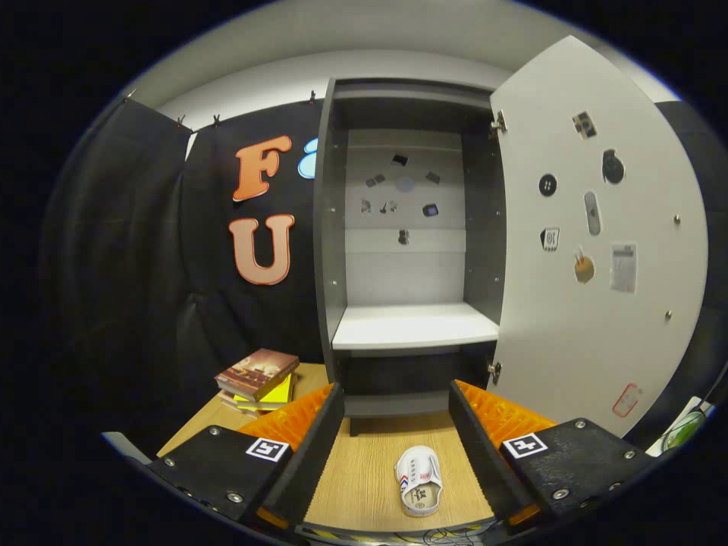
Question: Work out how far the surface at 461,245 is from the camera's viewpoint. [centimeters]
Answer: Maybe 66.9 centimeters.

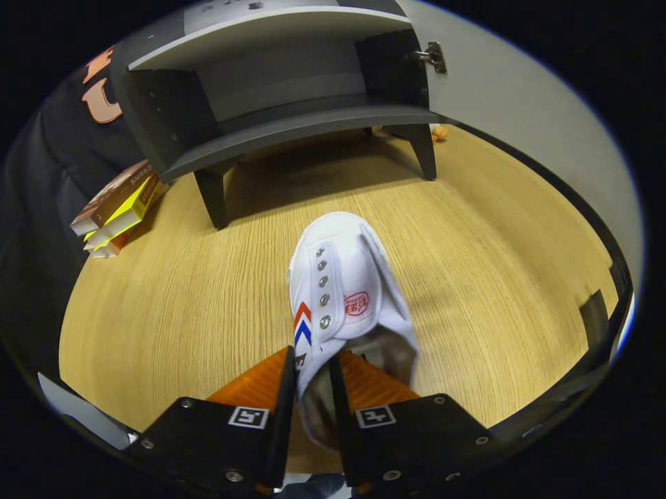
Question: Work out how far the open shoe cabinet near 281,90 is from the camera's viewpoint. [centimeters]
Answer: Maybe 36.6 centimeters.

